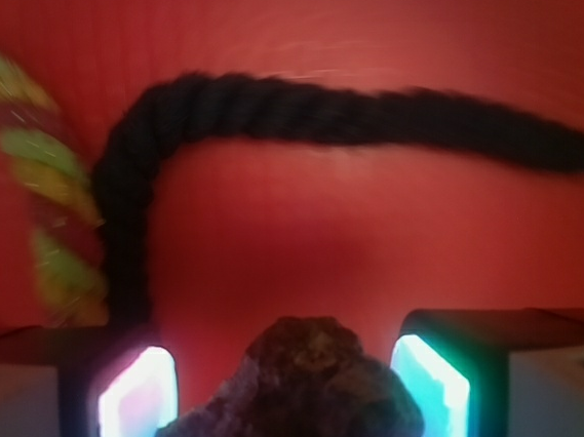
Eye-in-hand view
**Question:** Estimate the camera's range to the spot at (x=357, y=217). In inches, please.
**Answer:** 4.4 inches

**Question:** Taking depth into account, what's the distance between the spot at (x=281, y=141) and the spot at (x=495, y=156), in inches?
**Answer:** 2.8 inches

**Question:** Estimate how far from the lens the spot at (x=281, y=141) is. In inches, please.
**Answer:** 4.1 inches

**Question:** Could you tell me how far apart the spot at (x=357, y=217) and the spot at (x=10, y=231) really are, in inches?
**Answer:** 4.5 inches

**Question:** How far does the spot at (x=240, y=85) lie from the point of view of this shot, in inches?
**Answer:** 3.8 inches

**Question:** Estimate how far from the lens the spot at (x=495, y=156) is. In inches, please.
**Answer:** 4.4 inches

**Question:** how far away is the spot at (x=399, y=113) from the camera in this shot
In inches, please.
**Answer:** 4.1 inches

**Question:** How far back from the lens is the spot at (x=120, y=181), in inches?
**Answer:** 4.0 inches

